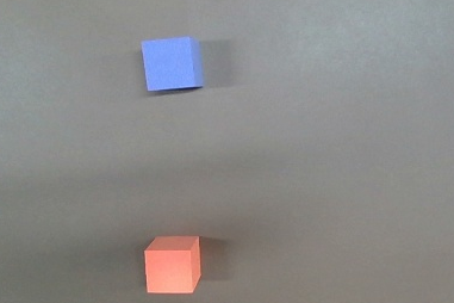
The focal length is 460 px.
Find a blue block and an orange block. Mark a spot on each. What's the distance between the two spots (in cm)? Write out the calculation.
Blue block: at (172, 60), depth ~ 56.4 cm
Orange block: at (172, 257), depth ~ 60.9 cm
Difference in the image plane ~ 24.9 cm
Depth difference = 60.9 - 56.4 = 4.5 cm
Distance = sqrt(difference in the image plane**2 + depth difference**2) = sqrt(24.9**2 + 4.5**2) = 25.3 cm
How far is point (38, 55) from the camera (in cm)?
62.5
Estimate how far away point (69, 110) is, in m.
0.638
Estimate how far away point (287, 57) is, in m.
0.614
